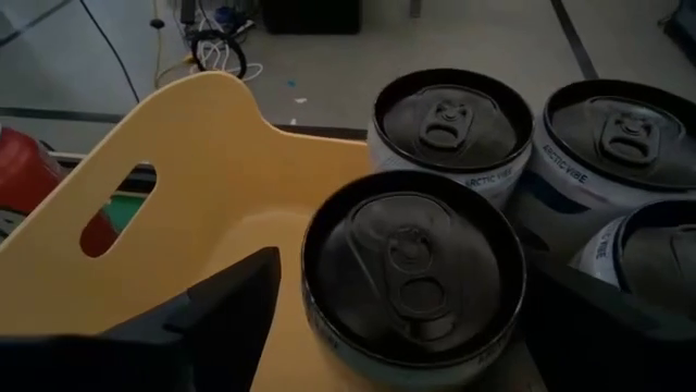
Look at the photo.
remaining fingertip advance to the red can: 3.5 in
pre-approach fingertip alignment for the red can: left: 7.3 in, then up: 0.0 in
